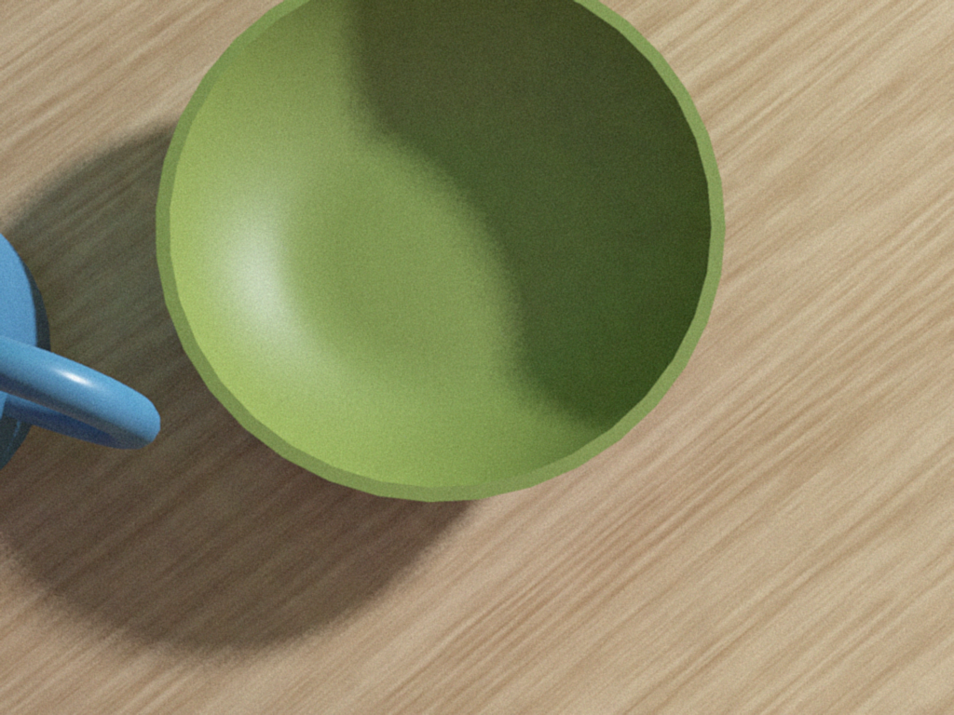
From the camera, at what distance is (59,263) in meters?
0.387

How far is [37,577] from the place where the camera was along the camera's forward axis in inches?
14.63

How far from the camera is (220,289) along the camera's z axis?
36.9 centimetres

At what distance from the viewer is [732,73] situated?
0.397m

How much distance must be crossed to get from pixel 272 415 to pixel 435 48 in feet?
0.308

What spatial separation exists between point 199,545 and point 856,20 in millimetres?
195

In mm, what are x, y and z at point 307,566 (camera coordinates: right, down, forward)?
(-37, 46, 372)

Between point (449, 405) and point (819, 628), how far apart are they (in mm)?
95

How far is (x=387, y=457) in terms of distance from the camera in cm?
36.0

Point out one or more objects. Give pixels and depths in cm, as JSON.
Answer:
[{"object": "bowl", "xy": [440, 237], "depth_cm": 38.4}]

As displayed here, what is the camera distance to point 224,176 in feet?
1.227

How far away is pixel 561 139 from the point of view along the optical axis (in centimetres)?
38.6

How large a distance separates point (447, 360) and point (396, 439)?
24 millimetres

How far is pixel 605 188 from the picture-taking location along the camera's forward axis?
1.257 feet

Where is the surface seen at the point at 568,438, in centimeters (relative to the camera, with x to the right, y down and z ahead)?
(1.9, 1.7, 35.7)
